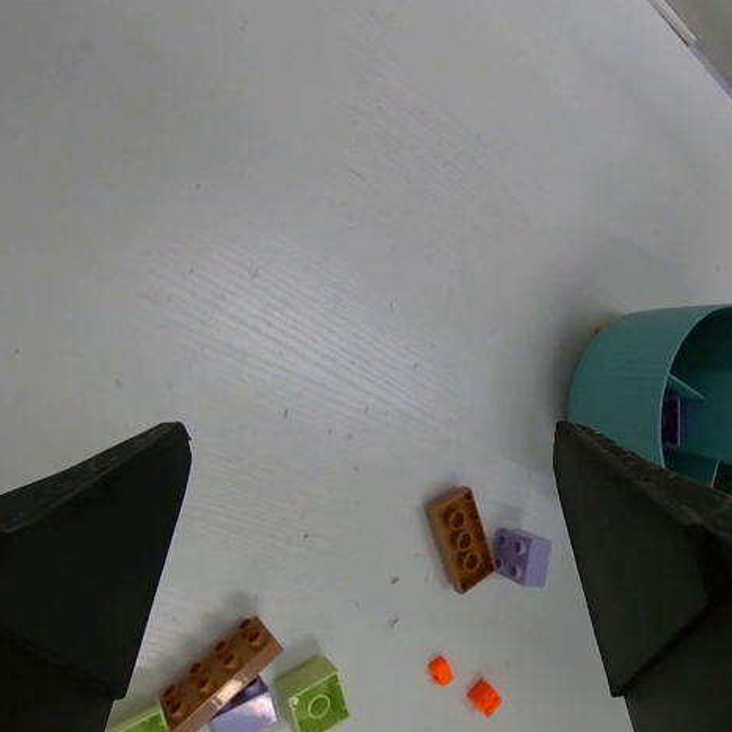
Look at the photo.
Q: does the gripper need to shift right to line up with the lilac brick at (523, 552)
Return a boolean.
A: true
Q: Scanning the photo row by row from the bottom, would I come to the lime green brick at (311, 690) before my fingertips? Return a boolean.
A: true
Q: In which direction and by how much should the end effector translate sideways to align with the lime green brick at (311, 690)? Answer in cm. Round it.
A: 4 centimeters left
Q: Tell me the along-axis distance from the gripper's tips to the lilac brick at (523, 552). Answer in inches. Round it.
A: 3 inches
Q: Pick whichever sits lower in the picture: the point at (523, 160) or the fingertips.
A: the fingertips
